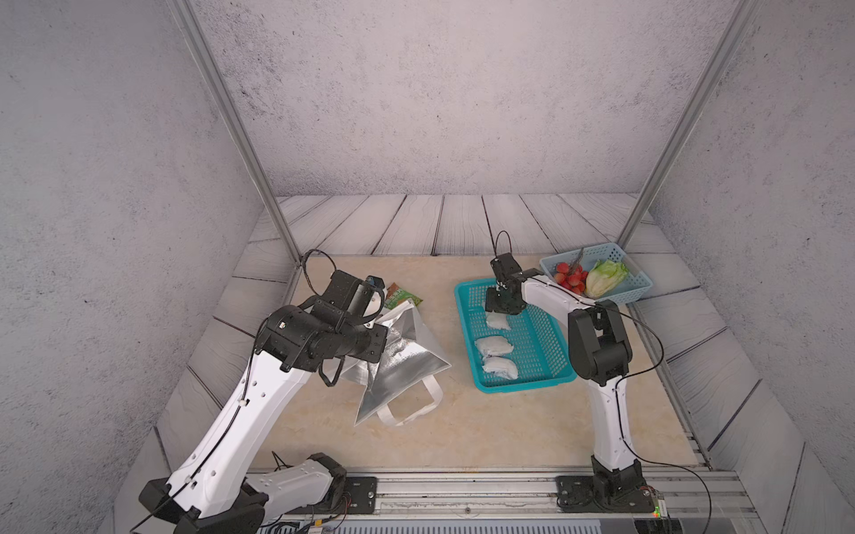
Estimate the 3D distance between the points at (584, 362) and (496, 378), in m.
0.38
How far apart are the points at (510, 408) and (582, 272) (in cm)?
54.5
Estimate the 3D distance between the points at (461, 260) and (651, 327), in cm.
65.9
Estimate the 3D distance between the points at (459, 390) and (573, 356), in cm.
38.4
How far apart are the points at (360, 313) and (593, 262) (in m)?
0.92
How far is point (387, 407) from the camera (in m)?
0.69
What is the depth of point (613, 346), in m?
0.60
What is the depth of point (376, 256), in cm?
126.9
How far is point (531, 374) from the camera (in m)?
0.94
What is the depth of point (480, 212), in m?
1.13
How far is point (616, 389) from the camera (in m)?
0.61
